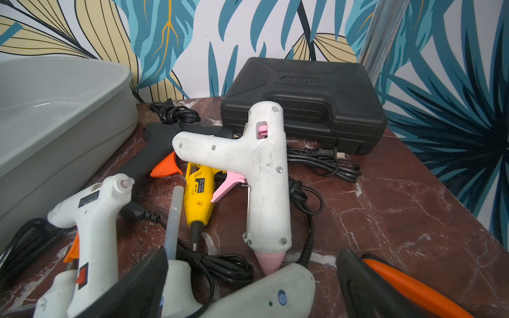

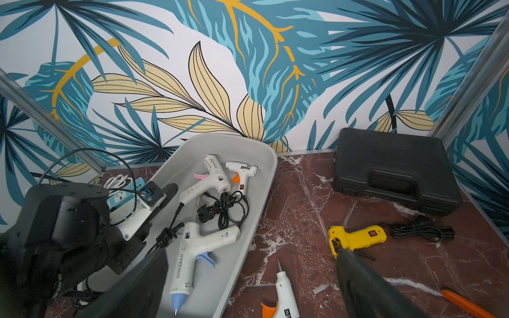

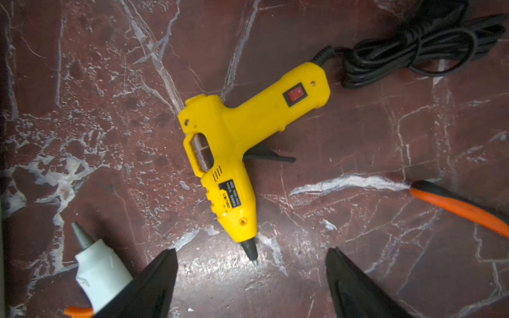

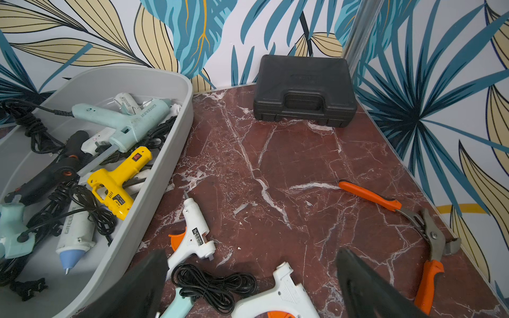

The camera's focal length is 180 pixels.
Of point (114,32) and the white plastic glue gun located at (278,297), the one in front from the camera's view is the white plastic glue gun located at (278,297).
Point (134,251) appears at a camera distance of 30 cm.
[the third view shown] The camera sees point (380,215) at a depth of 16 cm.
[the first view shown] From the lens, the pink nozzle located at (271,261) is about 17 cm away.
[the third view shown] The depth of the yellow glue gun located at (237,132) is 13 cm.
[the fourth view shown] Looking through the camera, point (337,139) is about 43 cm away.
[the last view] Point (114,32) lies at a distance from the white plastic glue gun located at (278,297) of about 60 cm.
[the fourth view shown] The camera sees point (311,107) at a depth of 43 cm.
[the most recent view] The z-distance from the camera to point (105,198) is 32 cm.
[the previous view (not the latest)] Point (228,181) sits 13 cm from the camera.
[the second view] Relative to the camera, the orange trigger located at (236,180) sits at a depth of 55 cm.
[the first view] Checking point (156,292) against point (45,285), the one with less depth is point (156,292).
